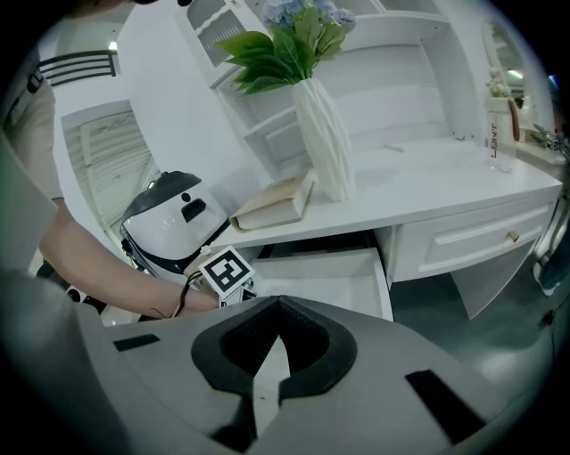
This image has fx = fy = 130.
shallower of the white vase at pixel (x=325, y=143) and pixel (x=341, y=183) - the white vase at pixel (x=325, y=143)
